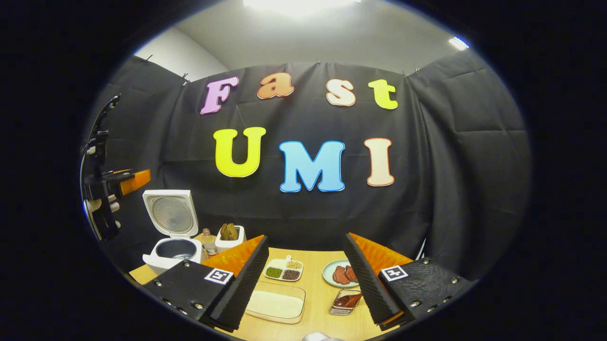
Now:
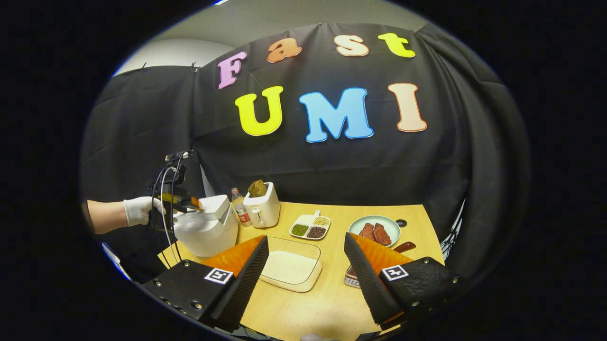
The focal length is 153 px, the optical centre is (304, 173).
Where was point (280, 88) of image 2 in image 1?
[263, 130]
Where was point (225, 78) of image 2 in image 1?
[210, 104]
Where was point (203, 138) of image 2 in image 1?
[173, 165]
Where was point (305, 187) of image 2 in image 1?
[273, 233]
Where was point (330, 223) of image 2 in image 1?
[303, 267]
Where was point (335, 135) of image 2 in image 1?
[309, 187]
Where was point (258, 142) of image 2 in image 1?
[230, 182]
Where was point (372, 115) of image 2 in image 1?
[346, 169]
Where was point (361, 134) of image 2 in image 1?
[333, 188]
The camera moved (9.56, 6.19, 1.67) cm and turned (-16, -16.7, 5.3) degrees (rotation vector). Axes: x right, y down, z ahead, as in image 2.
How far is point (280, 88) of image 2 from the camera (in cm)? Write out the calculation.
In image 1: (263, 130)
Lens distortion: too large to triangulate
Depth ≈ 72.0 cm
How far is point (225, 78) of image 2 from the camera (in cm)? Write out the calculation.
In image 1: (210, 104)
Lens distortion: too large to triangulate
Depth ≈ 78.4 cm
